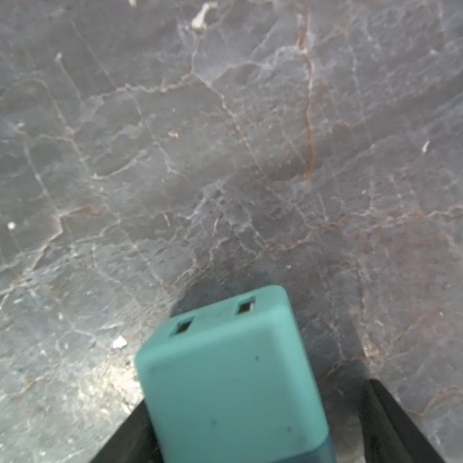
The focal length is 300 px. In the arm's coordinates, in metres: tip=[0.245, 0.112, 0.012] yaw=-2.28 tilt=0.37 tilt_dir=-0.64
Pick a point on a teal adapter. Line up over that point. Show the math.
Teal adapter: pixel (235, 408)
Going straight down, the gripper lands at: (264, 409)
Gap right in the picture ≈ -0.006 m
Gap up in the picture ≈ 0.015 m
Picture right, in the arm's axes = (cos(yaw), sin(yaw)) = (cos(-2.28), sin(-2.28)) = (-0.651, -0.759)
Picture up, in the arm's axes = (-sin(yaw), cos(yaw)) = (0.759, -0.651)
Move = gap right · picture right + gap up · picture up = -0.006 · (-0.651, -0.759) + 0.015 · (0.759, -0.651) = (0.015, -0.005) m
Goal = tip + move = (0.245, 0.112) + (0.015, -0.005) = (0.260, 0.107) m
Distance to move = √(0.015² + (-0.005)²) = 0.016 m
Lined up to begin with (within 0.02 m)? 0.016 < 0.02, so yes
